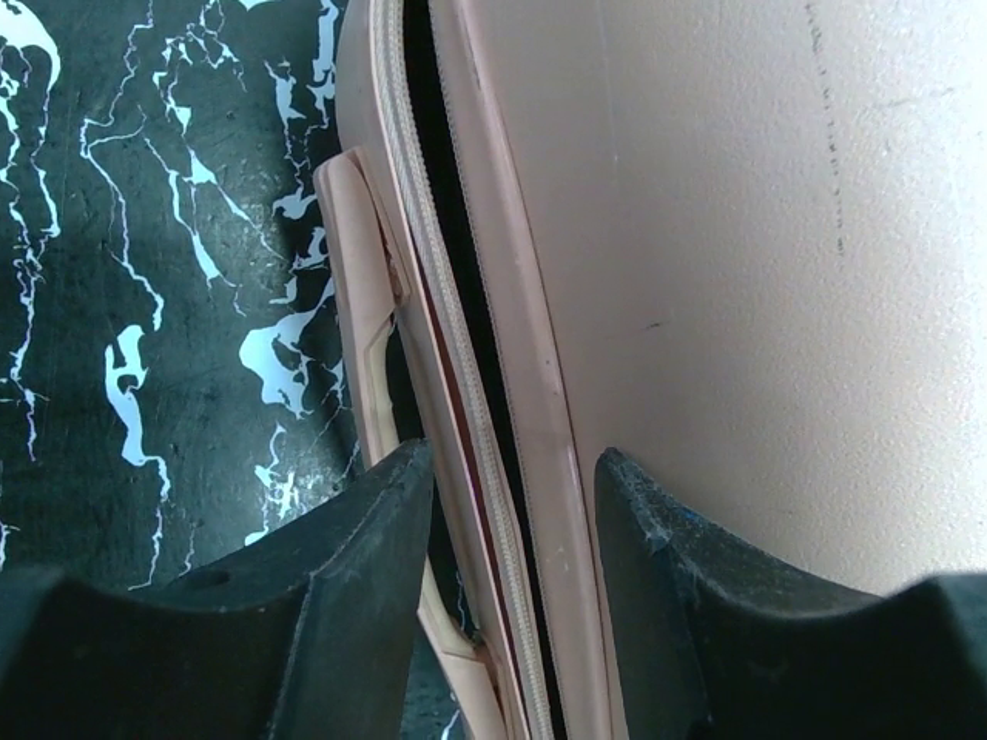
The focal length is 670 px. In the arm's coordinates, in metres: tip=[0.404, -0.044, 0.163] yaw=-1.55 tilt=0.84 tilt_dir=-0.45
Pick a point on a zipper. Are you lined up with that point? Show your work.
Zipper: pixel (472, 384)
Spot straight below the gripper: (488, 443)
Offset right in the picture ≈ -0.004 m
Offset up in the picture ≈ 0.015 m
Picture right, in the arm's axes = (cos(yaw), sin(yaw)) = (cos(-1.55), sin(-1.55)) = (0.021, -1.000)
Picture up, in the arm's axes = (-sin(yaw), cos(yaw)) = (1.000, 0.021)
Move = offset right * picture right + offset up * picture up = -0.004 * (0.021, -1.000) + 0.015 * (1.000, 0.021) = (0.015, 0.004) m
New position = tip + move = (0.404, -0.044) + (0.015, 0.004) = (0.419, -0.040) m
Length of the move = sqrt(0.015^2 + 0.004^2) = 0.016 m
Lined up (within 0.02 m)? 0.016 < 0.02, so yes
